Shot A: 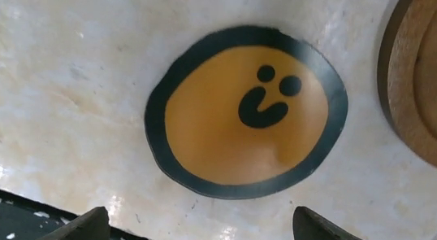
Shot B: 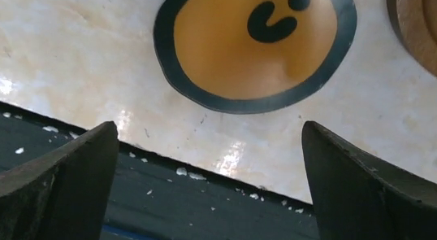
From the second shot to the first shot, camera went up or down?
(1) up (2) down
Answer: 1
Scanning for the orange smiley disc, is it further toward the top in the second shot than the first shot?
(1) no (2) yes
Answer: 2
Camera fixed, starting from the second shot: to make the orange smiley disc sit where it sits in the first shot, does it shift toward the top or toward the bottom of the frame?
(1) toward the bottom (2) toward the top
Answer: 1
